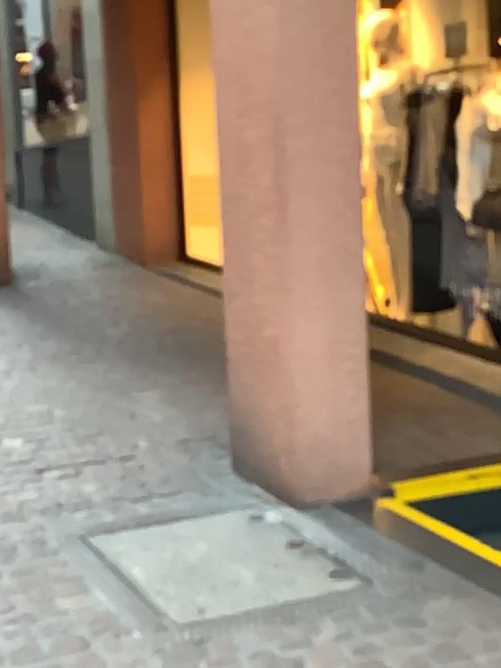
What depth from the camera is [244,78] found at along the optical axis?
3.83 metres

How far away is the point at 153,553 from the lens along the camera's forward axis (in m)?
3.58

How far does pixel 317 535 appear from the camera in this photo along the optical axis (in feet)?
12.2

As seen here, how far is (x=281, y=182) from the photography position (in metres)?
3.82

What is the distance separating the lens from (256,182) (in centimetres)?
384

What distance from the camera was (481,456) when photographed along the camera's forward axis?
4.54 metres

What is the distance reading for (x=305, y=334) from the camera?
12.8 ft

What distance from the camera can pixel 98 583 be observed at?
11.1ft
